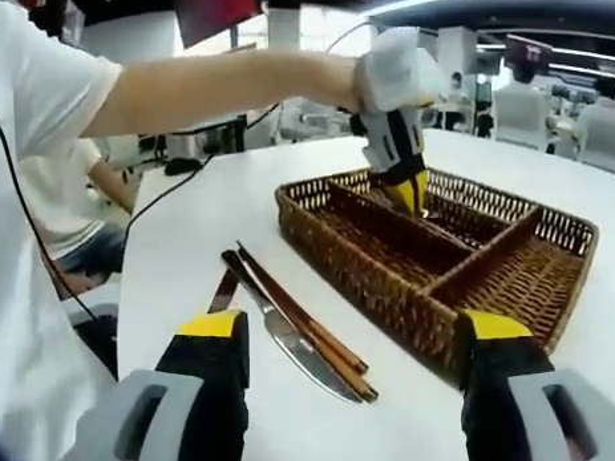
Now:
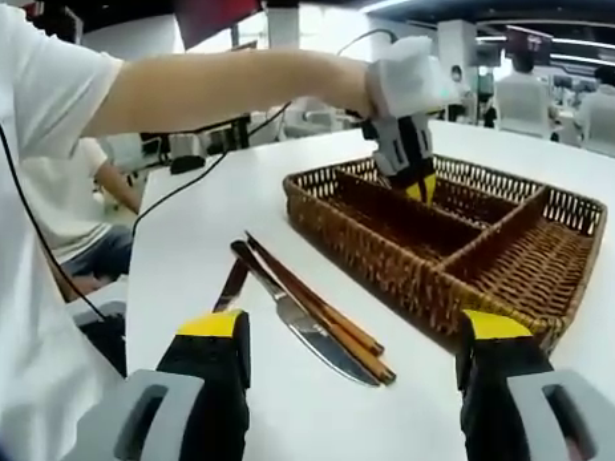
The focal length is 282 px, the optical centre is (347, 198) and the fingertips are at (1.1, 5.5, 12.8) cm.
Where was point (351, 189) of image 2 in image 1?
[343, 201]
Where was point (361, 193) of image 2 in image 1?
[353, 206]
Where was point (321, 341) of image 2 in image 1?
[307, 357]
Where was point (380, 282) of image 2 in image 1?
[367, 299]
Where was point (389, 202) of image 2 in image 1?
[380, 218]
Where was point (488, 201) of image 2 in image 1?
[479, 219]
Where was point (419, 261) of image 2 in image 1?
[405, 283]
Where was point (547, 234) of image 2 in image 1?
[538, 254]
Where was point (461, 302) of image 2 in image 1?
[446, 324]
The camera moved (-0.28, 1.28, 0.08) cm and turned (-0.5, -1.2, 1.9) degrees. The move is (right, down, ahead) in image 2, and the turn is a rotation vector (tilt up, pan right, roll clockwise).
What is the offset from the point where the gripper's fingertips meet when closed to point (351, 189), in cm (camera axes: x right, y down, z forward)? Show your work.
In image 1: (343, 201)
Lens distortion: small
Without the rotation = (343, 201) rotated by (0.5, 1.2, -1.9) degrees = (349, 199)
Disparity in y = 199 - 189 = 10 px
Pixels from centre = 199 - 198 = 1 px
Depth = (focal length * move down - pixels from centre * move ahead) / disparity = (282 * 1.28 - 1 * 0.08) / 10 = (360.96 - 0.08) / 10 = 360.88 / 10 = 36.1 cm
Right of the camera = (x - centre x) * depth / focal length = (351 - 347) * 36.1 / 282 = 0.5 cm
Down from the camera = (y - centre y) * depth / focal length = (189 - 198) * 36.1 / 282 = -1.2 cm
Offset = (right, down, depth) - fingertips = (0.5, -1.2, 36.1) - (1.1, 5.5, 12.8) = (-0.6, -6.7, 23.3) cm
Between the fingers? no
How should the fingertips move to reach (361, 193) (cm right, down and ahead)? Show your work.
In image 1: (353, 206)
Lens distortion: small
Without the rotation = (353, 206) rotated by (0.5, 1.2, -1.9) degrees = (359, 203)
Disparity in y = 203 - 193 = 10 px
Pixels from centre = 203 - 198 = 5 px
Depth = (focal length * move down - pixels from centre * move ahead) / disparity = (282 * 1.28 - 5 * 0.08) / 10 = (360.96 - 0.4) / 10 = 360.56 / 10 = 36.1 cm
Right of the camera = (x - centre x) * depth / focal length = (361 - 347) * 36.1 / 282 = 1.8 cm
Down from the camera = (y - centre y) * depth / focal length = (193 - 198) * 36.1 / 282 = -0.6 cm
Offset = (right, down, depth) - fingertips = (1.8, -0.6, 36.1) - (1.1, 5.5, 12.8) = (0.7, -6.1, 23.3) cm
Between the fingers? no
